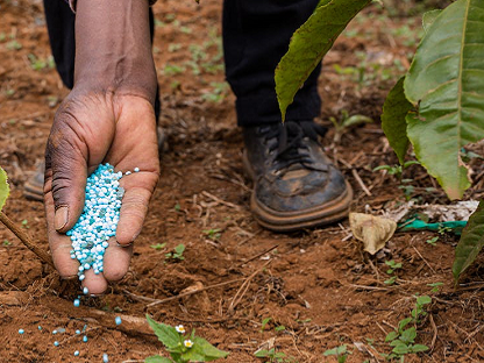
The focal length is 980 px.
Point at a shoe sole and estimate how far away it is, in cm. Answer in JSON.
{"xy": [301, 215], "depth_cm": 117.0}
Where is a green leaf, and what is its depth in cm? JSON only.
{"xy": [327, 30], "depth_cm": 91.6}
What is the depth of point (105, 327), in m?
0.999
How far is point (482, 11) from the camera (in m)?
0.842
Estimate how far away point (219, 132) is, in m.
1.416
